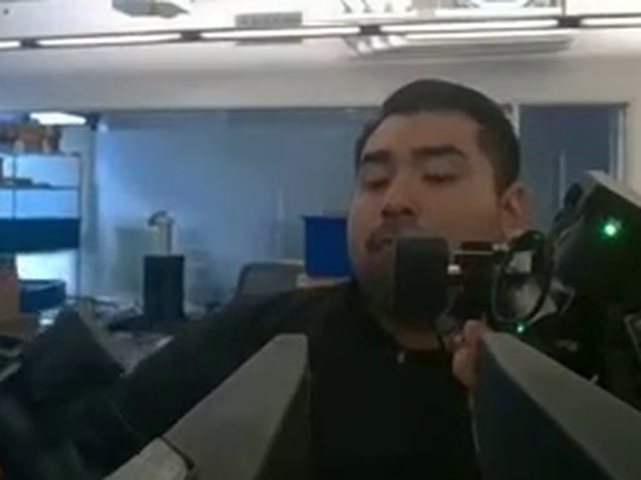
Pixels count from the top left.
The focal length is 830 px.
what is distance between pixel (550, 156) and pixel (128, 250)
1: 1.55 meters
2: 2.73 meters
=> 2
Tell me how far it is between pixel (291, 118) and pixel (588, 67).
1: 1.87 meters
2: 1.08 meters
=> 1
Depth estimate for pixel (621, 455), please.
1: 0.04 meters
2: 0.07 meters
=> 2
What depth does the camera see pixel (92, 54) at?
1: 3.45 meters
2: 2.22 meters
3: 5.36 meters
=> 3
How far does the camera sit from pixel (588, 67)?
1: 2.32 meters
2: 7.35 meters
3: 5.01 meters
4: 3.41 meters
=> 3
